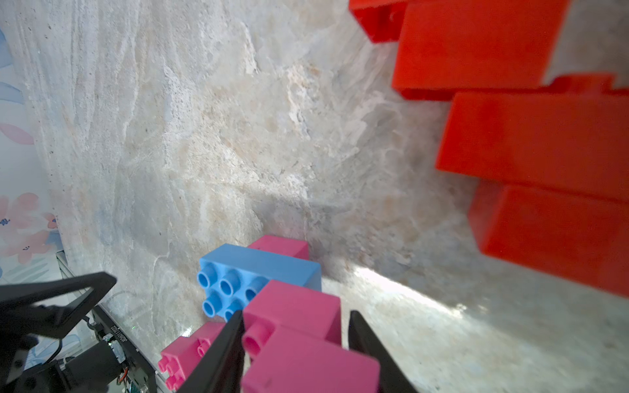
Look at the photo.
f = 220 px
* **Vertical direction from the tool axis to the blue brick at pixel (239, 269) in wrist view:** Up.
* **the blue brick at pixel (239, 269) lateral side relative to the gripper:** Left.
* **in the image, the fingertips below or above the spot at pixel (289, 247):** Below.
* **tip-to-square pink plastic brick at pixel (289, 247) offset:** 1 cm left; 1 cm up; 4 cm forward.
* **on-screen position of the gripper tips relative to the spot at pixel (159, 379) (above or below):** Above.
